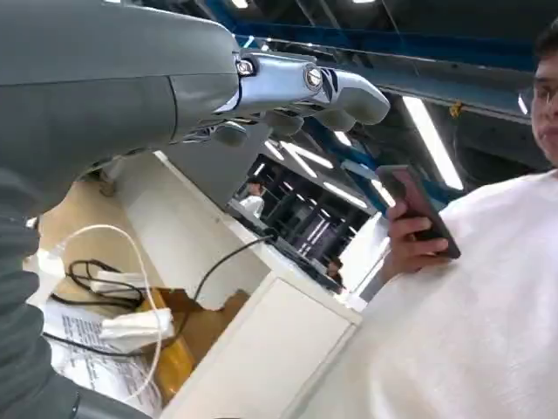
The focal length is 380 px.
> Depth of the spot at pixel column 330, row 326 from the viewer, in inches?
20.1 inches.
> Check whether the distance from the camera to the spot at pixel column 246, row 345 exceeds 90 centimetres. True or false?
False.
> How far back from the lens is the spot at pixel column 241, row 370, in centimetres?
46.0 centimetres.
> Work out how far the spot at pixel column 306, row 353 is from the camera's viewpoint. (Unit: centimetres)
50.7 centimetres.
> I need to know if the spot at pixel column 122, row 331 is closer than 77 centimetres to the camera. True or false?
True.
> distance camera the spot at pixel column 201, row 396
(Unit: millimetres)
444 millimetres.
